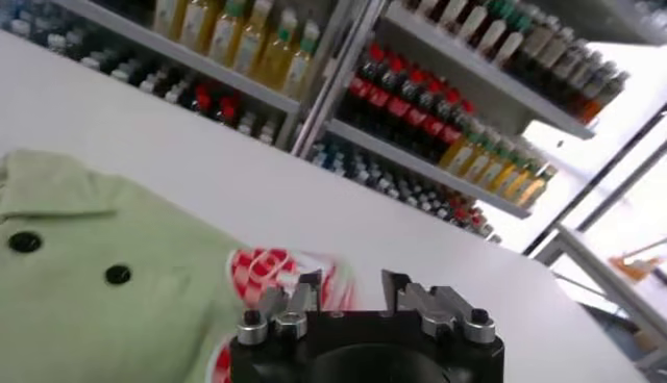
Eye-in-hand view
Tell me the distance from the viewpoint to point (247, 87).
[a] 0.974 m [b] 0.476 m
[a] 0.974 m
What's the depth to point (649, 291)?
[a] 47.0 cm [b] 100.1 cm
[b] 100.1 cm
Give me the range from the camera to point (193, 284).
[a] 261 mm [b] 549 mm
[a] 261 mm
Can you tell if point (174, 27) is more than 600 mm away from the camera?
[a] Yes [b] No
[a] Yes
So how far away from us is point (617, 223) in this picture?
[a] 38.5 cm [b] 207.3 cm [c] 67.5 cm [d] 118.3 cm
[b] 207.3 cm
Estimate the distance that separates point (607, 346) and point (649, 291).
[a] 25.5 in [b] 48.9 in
[a] 25.5 in
